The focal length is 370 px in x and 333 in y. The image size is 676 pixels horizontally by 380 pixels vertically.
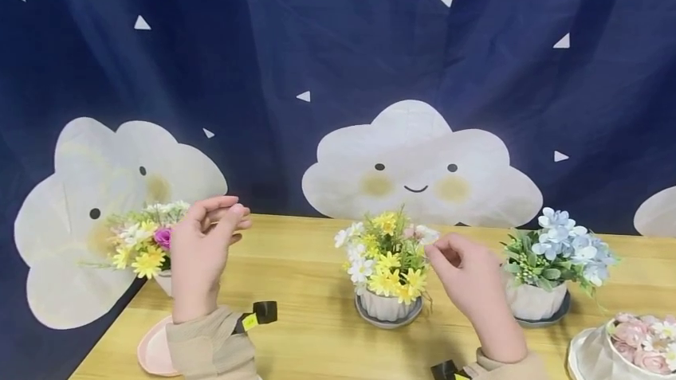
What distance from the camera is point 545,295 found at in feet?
1.65

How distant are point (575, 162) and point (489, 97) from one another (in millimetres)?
199

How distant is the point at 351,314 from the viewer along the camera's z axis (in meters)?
0.58

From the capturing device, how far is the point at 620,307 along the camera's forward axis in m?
0.53

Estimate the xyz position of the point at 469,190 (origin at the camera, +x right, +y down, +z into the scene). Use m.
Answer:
(0.250, 0.001, 0.687)

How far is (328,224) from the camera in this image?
0.80m

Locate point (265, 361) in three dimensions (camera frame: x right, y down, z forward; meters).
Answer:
(-0.103, 0.277, 0.541)

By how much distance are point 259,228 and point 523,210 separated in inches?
21.42

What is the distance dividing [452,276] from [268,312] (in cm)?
21.2

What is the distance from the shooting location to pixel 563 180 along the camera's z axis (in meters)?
0.62

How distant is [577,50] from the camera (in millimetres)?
501

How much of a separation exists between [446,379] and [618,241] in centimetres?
53.0

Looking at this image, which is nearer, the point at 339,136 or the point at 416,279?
the point at 416,279

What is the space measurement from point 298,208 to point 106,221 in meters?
0.33

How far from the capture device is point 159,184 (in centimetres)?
74.7

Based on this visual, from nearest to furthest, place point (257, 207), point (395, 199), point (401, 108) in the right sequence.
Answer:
point (401, 108), point (395, 199), point (257, 207)

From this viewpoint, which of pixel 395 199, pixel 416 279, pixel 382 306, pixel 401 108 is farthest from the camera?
pixel 395 199

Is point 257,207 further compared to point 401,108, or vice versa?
point 257,207

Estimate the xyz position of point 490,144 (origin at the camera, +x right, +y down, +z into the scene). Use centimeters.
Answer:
(26.0, -8.7, 62.0)

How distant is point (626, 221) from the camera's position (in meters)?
0.64

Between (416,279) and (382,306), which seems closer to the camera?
(416,279)

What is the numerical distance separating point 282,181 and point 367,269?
1.176 ft

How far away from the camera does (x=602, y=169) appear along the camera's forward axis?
59.5 cm
